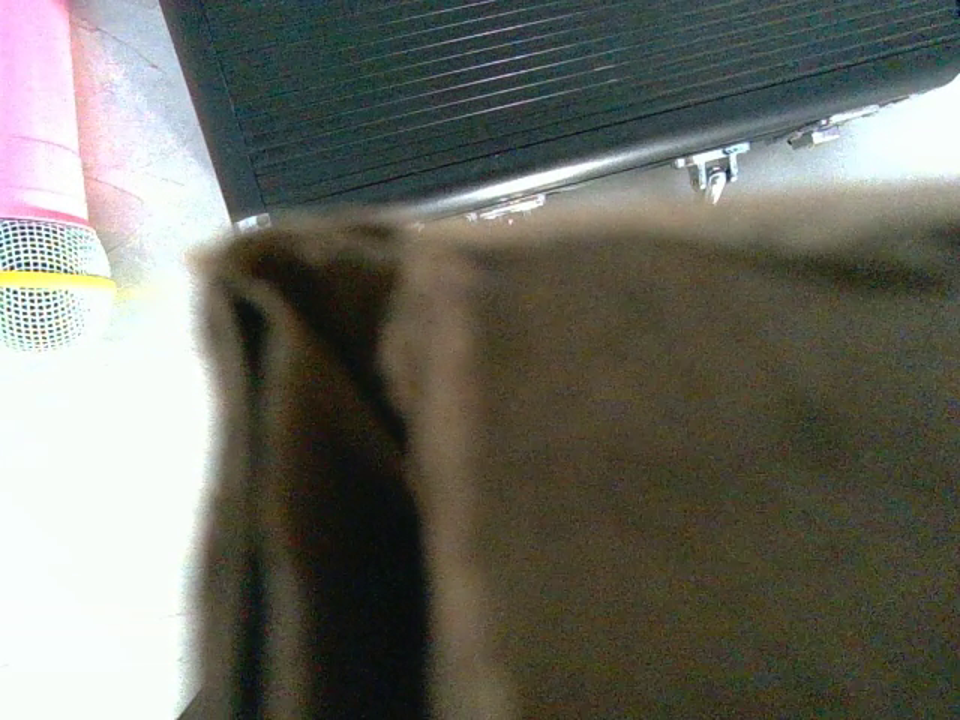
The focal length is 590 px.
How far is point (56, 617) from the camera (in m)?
0.264
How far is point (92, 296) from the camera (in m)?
0.220
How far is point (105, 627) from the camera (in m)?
0.268
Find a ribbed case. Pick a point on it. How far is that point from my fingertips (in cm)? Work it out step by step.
Where the fingertips would meet: pixel (476, 584), depth ≈ 9.3 cm
Ribbed case: pixel (555, 90), depth ≈ 20.6 cm
Forward = object depth - fingertip depth = 20.6 - 9.3 = 11.3 cm
Right of the fingertips ≈ 2.9 cm
Down from the fingertips ≈ -13.0 cm
Distance = √(forward² + right² + down²) = √(11.3² + 2.9² + (-13.0)²) = 17.5 cm
